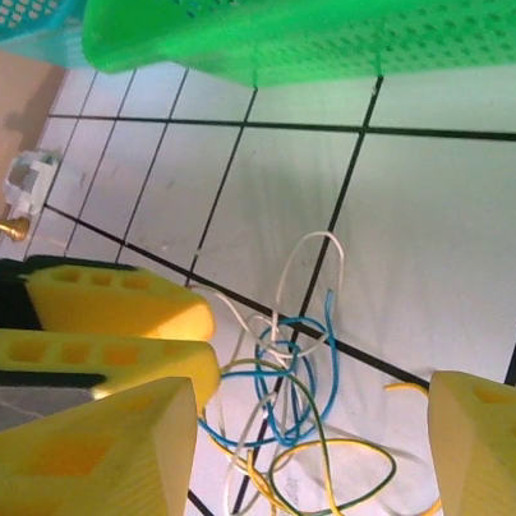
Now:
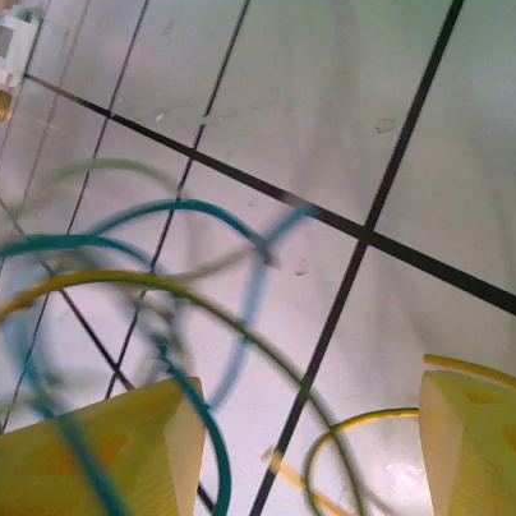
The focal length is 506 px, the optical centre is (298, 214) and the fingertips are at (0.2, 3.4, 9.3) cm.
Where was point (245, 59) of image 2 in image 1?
[225, 214]
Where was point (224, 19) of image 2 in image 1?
[209, 185]
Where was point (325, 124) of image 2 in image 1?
[276, 259]
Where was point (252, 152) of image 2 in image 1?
[230, 273]
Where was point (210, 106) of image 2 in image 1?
[201, 243]
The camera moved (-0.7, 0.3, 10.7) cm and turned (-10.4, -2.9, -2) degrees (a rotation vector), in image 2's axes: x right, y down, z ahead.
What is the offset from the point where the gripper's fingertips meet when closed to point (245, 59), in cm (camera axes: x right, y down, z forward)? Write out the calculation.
Match in image 1: (225, 214)
Lens distortion: small
With the camera's turn undone = (225, 214) rotated by (10.4, 2.9, 2) degrees = (252, 119)
Parallax in y = 119 - 59 = 60 px
Pixels from centre = 119 - 214 = -95 px
Depth = (focal length * move down - pixels from centre * move ahead) / parallax = (506 * 0.3 - (-95) * 10.7) / 60 = (151.8 - (-1016.5)) / 60 = 1168.3 / 60 = 19.5 cm
Right of the camera = (x - centre x) * depth / focal length = (245 - 298) * 19.5 / 506 = -2.0 cm
Down from the camera = (y - centre y) * depth / focal length = (59 - 214) * 19.5 / 506 = -6.0 cm
From the fingertips = (right, down, depth) - fingertips = (-2.0, -6.0, 19.5) - (0.2, 3.4, 9.3) = (-2.2, -9.4, 10.2) cm
Between the fingers? no
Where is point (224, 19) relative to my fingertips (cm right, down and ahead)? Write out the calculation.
Match in image 1: (209, 185)
Lens distortion: small
With the camera's turn undone = (209, 185) rotated by (10.4, 2.9, 2) degrees = (236, 89)
Parallax in y = 89 - 19 = 70 px
Pixels from centre = 89 - 214 = -125 px
Depth = (focal length * move down - pixels from centre * move ahead) / parallax = (506 * 0.3 - (-125) * 10.7) / 70 = (151.8 - (-1337.5)) / 70 = 1489.3 / 70 = 21.3 cm
Right of the camera = (x - centre x) * depth / focal length = (224 - 298) * 21.3 / 506 = -3.1 cm
Down from the camera = (y - centre y) * depth / focal length = (19 - 214) * 21.3 / 506 = -8.2 cm
From the fingertips = (right, down, depth) - fingertips = (-3.1, -8.2, 21.3) - (0.2, 3.4, 9.3) = (-3.3, -11.6, 12.0) cm
Between the fingers? no
